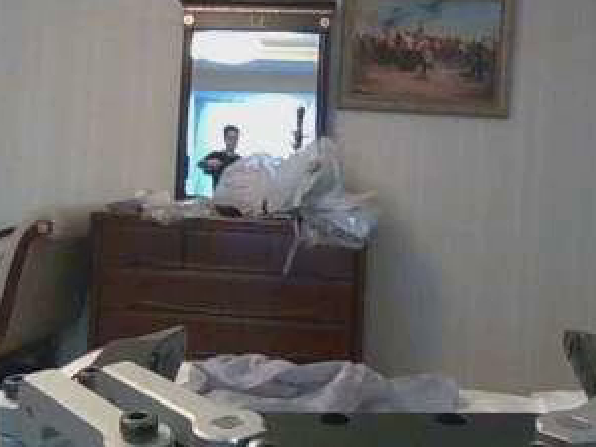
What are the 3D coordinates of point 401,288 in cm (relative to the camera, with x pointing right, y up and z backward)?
(47.9, -29.6, -369.3)

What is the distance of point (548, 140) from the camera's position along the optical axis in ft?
11.70

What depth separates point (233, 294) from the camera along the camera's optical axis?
3305 mm

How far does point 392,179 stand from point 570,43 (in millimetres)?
1025

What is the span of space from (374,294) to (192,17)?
1.55 meters

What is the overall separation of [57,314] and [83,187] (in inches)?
25.67

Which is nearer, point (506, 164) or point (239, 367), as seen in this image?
point (239, 367)

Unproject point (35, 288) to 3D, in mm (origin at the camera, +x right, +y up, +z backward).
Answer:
(-1055, -256, -3279)

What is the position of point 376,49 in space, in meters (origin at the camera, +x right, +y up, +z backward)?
(0.369, 0.813, -3.655)

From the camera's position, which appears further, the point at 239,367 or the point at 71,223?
the point at 71,223

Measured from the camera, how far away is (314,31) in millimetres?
3647

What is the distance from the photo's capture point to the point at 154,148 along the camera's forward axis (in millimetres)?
3815

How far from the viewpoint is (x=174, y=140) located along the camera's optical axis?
3.80 metres

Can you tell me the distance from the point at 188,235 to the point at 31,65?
131.0cm

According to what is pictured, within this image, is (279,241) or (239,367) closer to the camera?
(239,367)

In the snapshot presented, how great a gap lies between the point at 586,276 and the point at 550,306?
21.4 centimetres

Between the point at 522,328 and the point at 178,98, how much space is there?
1.91 meters

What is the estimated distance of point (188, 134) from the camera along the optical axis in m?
3.74

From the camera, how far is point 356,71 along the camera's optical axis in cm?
367.3

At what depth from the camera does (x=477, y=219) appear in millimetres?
3632

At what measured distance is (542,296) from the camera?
3600mm
